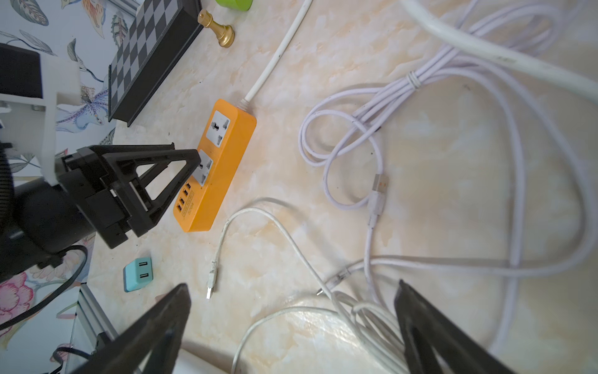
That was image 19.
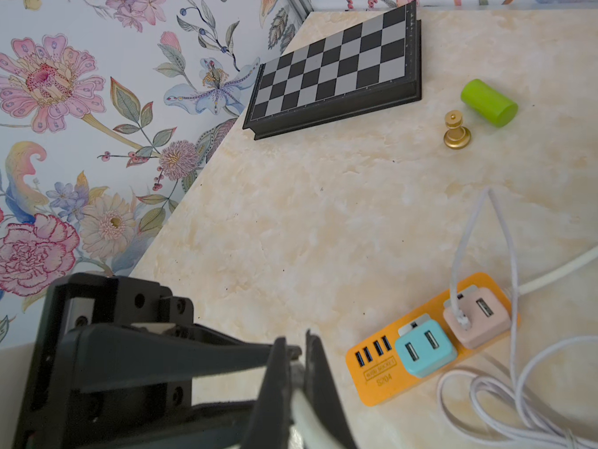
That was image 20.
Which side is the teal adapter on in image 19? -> left
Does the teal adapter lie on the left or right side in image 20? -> right
